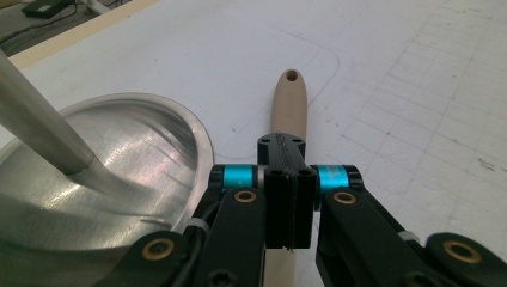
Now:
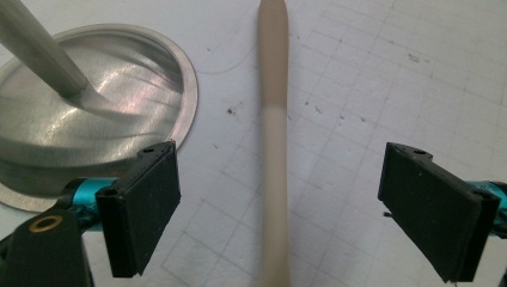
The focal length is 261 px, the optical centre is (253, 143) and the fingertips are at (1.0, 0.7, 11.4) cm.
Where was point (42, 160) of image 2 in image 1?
[32, 241]
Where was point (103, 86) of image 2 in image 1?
[114, 159]
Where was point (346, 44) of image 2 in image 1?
[395, 138]
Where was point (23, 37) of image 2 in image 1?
[25, 119]
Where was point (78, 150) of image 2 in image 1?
[76, 231]
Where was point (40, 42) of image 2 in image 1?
[43, 121]
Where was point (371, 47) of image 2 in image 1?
[427, 144]
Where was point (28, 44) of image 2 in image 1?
[29, 125]
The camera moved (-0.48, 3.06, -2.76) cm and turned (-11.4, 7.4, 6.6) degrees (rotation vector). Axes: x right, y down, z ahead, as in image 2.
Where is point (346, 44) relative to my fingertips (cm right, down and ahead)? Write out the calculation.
In image 1: (395, 138)
Lens distortion: small
With the camera's turn undone = (395, 138) rotated by (11.4, -7.4, -6.6) degrees = (353, 73)
Parallax in y = 73 − 44 = 29 px
Pixels from centre = 73 − 143 = -70 px
Depth = (focal length × move down − pixels from centre × move ahead) / parallax = (261 × 3.06 − (-70) × (-2.76)) / 29 = (798.66 − 193.2) / 29 = 605.46 / 29 = 20.9 cm
Right of the camera = (x − centre x) × depth / focal length = (346 − 253) × 20.9 / 261 = 7.4 cm
Down from the camera = (y − centre y) × depth / focal length = (44 − 143) × 20.9 / 261 = -7.9 cm
From the fingertips = (right, down, depth) − fingertips = (7.4, -7.9, 20.9) − (1.0, 0.7, 11.4) = (6.4, -8.6, 9.5) cm
Between the fingers? no
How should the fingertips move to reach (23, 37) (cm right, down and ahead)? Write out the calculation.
In image 1: (25, 119)
Lens distortion: small
With the camera's turn undone = (25, 119) rotated by (11.4, -7.4, -6.6) degrees = (-56, 91)
Parallax in x = -56 − 23 = -79 px
Pixels from centre = -56 − 253 = -309 px
Depth = (focal length × move right − pixels from centre × move ahead) / parallax = (261 × (-0.48) − (-309) × (-2.76)) / (-79) = (-125.28 − 852.84) / (-79) = -978.12 / (-79) = 12.4 cm
Right of the camera ≈ -11.1 cm
Down from the camera ≈ -5.1 cm
From the fingertips = (right, down, depth) − fingertips = (-11.1, -5.1, 12.4) − (1.0, 0.7, 11.4) = (-12.1, -5.8, 1.0) cm
Between the fingers? no
